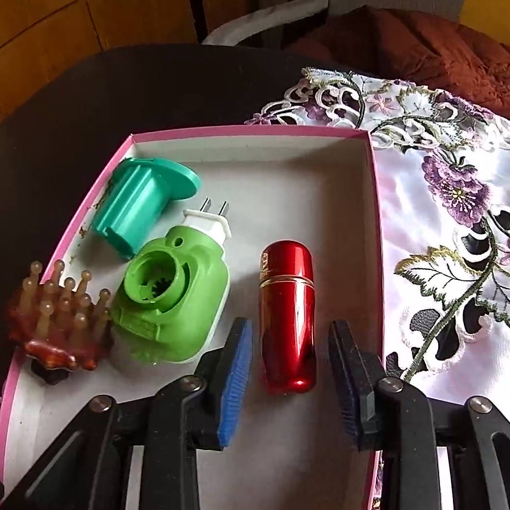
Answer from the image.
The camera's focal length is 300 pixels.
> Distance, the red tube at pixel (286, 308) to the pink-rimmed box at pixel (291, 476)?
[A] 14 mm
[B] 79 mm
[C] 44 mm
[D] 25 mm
[B] 79 mm
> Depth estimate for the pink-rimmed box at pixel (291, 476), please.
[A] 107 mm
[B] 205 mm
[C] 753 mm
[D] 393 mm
[A] 107 mm
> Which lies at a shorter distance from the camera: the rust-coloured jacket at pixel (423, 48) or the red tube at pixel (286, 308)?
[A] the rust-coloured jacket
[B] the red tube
[B] the red tube
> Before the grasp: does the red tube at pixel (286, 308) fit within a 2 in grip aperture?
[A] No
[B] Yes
[B] Yes
